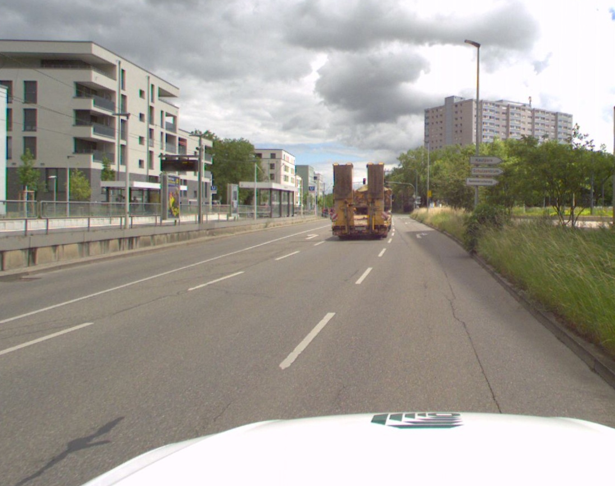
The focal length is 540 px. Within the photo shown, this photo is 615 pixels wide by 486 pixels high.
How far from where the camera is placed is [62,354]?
6.52 m

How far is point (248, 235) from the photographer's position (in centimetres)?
3141

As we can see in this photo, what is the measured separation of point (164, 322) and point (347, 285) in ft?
13.0

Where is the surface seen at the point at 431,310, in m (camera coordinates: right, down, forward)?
(1.89, 1.00, 8.01)

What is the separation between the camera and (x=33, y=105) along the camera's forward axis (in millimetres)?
61290

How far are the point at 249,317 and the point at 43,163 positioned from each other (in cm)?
5978

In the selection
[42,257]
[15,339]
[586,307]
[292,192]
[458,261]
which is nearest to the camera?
[586,307]

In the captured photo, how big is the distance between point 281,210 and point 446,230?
19.4m

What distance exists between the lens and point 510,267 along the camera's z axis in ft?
31.0

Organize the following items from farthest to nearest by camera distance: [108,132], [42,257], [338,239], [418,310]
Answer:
[108,132] > [338,239] > [42,257] > [418,310]

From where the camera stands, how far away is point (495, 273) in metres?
11.2

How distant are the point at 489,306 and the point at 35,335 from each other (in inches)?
242

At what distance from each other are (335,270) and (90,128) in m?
53.3

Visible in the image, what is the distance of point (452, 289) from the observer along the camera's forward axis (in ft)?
33.0

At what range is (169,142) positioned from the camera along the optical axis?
82.5m

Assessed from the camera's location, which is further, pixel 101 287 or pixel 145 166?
pixel 145 166

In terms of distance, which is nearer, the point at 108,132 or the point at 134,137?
the point at 108,132

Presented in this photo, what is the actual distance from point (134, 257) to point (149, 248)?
87.9 inches

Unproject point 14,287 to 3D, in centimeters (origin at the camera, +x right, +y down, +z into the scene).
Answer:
(-582, 84, 1261)

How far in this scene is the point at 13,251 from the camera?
1469cm

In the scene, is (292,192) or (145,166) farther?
(145,166)

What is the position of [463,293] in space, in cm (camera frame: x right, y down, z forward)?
(283, 89, 943)

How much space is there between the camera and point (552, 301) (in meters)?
6.71
